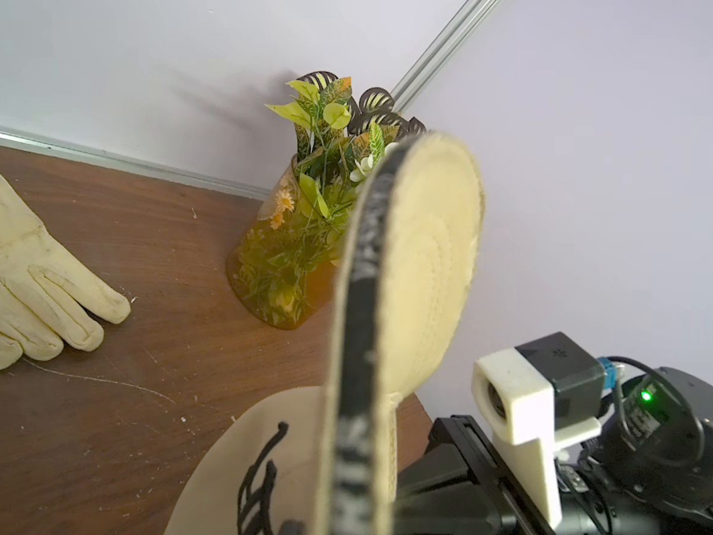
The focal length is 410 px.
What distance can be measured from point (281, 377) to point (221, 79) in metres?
0.371

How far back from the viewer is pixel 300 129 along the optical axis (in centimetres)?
48.3

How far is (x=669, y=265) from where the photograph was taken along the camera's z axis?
1.897 feet

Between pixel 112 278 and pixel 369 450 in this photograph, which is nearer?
pixel 369 450

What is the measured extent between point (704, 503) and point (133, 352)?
41.9cm

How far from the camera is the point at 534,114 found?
25.91 inches

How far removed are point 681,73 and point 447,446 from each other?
576mm

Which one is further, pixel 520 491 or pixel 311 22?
pixel 311 22

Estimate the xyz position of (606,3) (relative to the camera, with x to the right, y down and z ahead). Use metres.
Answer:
(0.323, -0.323, 0.613)

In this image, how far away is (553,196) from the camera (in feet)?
2.114

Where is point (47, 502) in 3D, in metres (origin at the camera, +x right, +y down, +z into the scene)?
(-0.216, 0.153, 0.249)

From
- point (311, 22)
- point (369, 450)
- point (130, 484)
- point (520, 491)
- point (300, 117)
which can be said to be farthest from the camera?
point (311, 22)

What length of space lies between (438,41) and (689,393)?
632 millimetres

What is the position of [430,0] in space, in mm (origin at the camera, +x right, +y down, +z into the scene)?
(104, -367, 652)

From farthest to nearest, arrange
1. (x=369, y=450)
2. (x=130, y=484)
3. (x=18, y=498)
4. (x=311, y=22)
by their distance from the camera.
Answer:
(x=311, y=22)
(x=130, y=484)
(x=18, y=498)
(x=369, y=450)

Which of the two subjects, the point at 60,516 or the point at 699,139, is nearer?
the point at 60,516

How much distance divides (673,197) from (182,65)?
0.629m

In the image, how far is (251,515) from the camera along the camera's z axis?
0.401ft

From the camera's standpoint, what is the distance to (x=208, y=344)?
43.9 cm

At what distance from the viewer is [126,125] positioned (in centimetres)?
49.7

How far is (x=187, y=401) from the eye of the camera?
0.377 m

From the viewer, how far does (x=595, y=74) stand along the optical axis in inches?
24.41

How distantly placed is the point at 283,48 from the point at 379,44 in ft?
0.562
